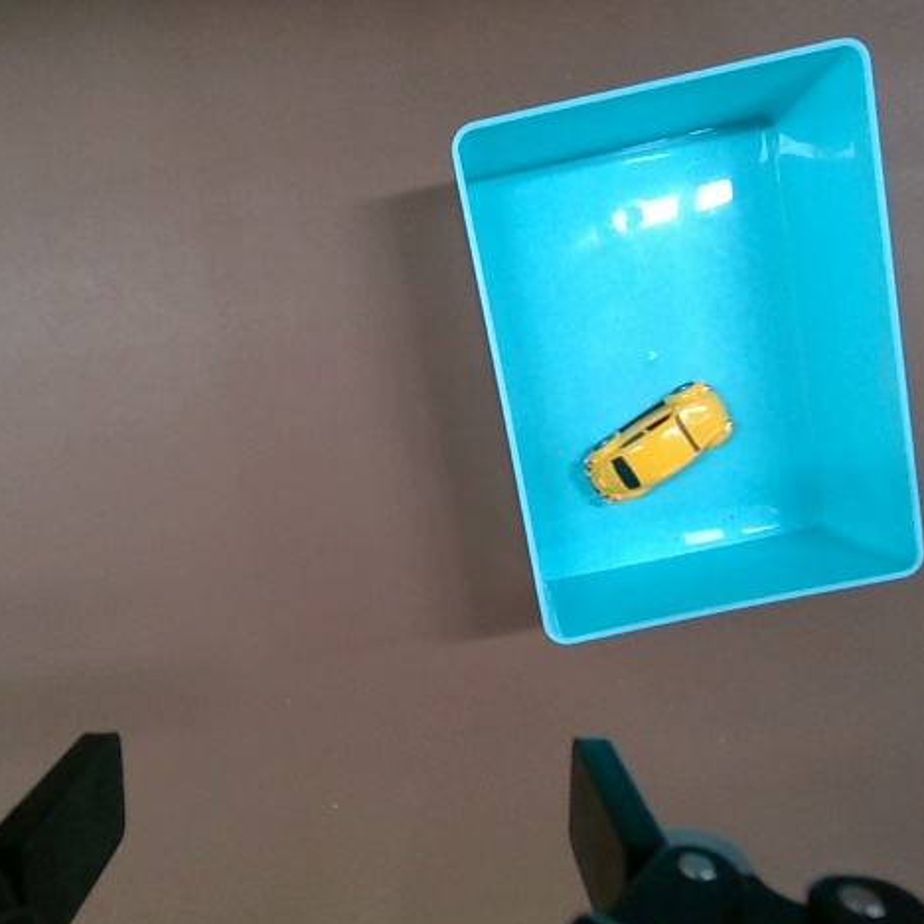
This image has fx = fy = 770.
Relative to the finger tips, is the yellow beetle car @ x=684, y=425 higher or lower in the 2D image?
higher
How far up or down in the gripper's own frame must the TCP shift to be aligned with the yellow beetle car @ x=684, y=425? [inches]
up 2.1 inches
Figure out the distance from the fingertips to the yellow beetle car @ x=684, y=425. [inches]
approximately 17.1 inches
